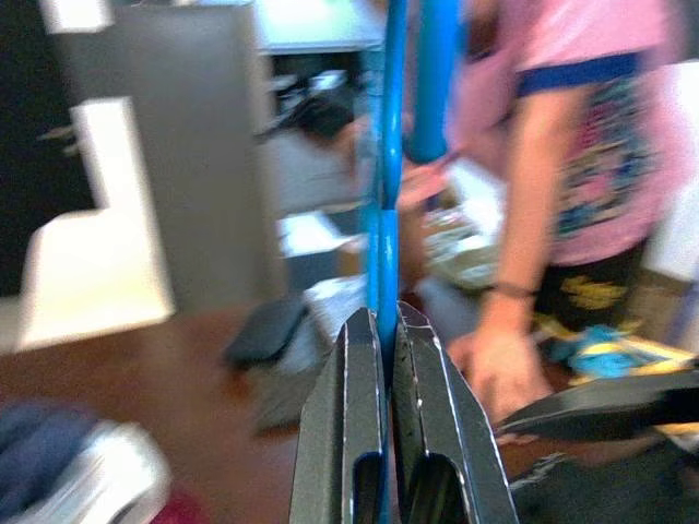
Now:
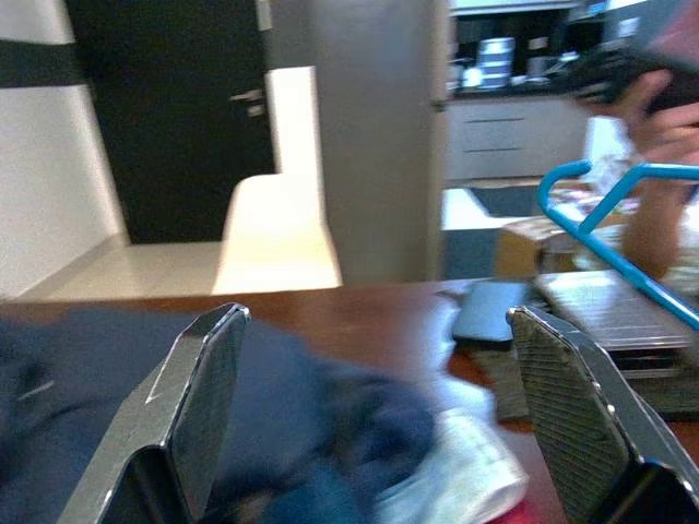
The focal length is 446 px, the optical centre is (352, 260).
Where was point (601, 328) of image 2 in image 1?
hidden
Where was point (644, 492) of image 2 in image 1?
on the gripper
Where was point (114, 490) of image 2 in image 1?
on the gripper
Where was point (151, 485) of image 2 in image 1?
on the gripper
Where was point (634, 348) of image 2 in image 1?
hidden
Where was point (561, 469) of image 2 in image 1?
on the gripper
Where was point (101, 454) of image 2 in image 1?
on the gripper
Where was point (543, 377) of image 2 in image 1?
on the gripper
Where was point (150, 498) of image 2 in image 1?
on the gripper
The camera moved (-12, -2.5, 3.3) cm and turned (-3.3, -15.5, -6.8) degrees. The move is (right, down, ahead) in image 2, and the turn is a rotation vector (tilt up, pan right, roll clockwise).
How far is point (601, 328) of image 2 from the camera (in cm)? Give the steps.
Match in image 1: hidden, so can't triangulate
Depth ≈ 44.6 cm
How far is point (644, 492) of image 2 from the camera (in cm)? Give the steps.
Match in image 1: it moves with the camera, so can't triangulate
Depth ≈ 6.7 cm
